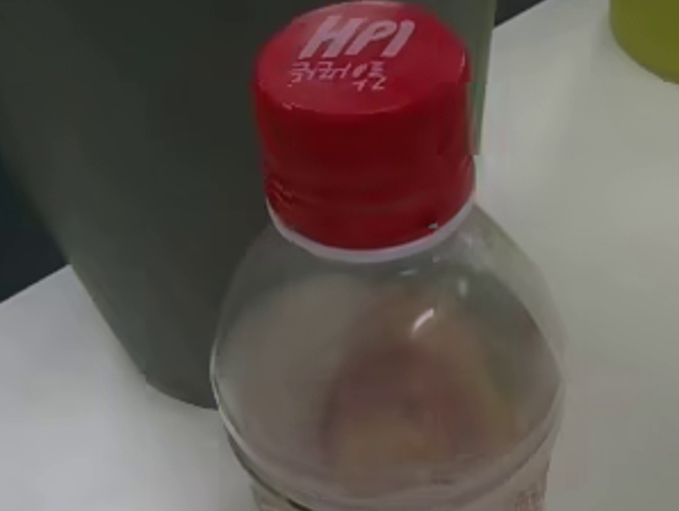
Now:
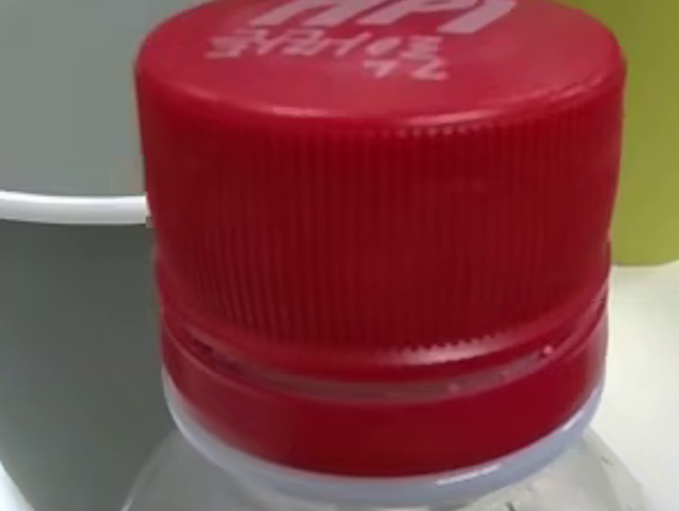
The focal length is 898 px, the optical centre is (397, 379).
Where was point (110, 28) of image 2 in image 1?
out of view
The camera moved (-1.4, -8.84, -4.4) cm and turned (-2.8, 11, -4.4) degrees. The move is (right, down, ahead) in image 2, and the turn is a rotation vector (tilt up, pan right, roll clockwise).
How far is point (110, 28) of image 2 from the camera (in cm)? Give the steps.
Match in image 1: out of view, so can't triangulate
Depth by eye ≈ 35.9 cm
